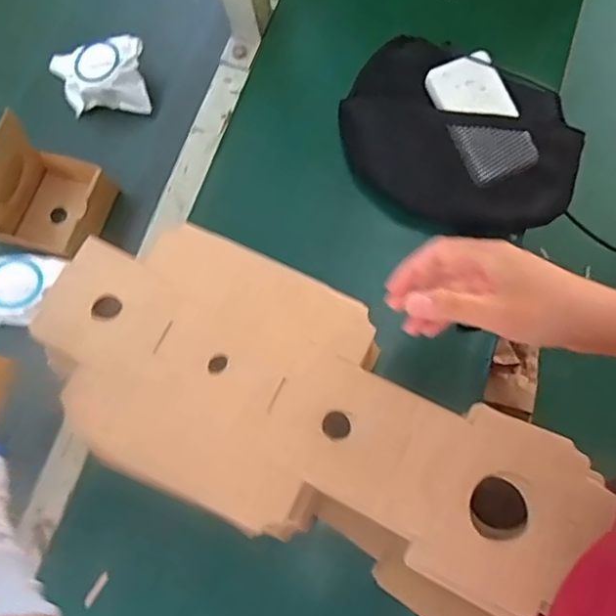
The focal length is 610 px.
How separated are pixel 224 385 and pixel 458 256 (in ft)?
0.677

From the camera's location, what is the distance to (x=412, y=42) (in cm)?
66.5

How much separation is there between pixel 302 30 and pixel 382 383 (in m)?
0.458

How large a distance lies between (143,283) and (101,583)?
0.942ft

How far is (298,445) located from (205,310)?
131 mm

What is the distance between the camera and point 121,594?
2.036 ft

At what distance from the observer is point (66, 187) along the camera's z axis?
2.265ft

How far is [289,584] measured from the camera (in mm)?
704

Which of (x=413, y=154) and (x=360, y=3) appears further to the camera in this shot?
(x=360, y=3)

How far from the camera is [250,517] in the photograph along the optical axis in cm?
45.9

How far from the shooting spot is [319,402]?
18.72 inches

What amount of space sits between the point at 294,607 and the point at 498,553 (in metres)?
0.334

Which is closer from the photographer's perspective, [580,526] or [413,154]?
[580,526]

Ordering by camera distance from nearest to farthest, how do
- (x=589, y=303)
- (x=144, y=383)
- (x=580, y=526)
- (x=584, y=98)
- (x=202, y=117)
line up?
(x=589, y=303) < (x=580, y=526) < (x=144, y=383) < (x=202, y=117) < (x=584, y=98)

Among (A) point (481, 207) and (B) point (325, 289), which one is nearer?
(B) point (325, 289)

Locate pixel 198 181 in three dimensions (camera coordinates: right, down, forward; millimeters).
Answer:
(-121, -141, 676)

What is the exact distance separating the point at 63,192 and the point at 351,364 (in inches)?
16.24

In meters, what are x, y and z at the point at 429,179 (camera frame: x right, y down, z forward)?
(0.127, -0.134, 0.620)

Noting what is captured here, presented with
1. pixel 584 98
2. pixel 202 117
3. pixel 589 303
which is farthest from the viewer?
pixel 584 98

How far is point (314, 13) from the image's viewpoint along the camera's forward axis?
707mm

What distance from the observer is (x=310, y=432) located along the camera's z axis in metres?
0.470

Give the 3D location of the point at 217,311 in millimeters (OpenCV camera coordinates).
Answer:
(-73, 2, 496)

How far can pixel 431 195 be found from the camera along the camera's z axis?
0.623 m
